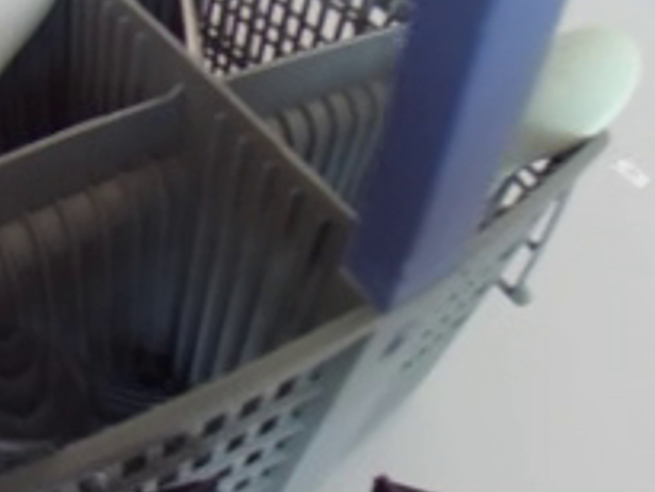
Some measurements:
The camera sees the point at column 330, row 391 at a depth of 0.124 metres.
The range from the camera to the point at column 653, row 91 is 0.433 metres.
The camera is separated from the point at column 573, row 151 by 0.154 metres.
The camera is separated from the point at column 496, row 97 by 0.085 metres.
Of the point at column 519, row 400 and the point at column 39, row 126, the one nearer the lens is the point at column 39, row 126.
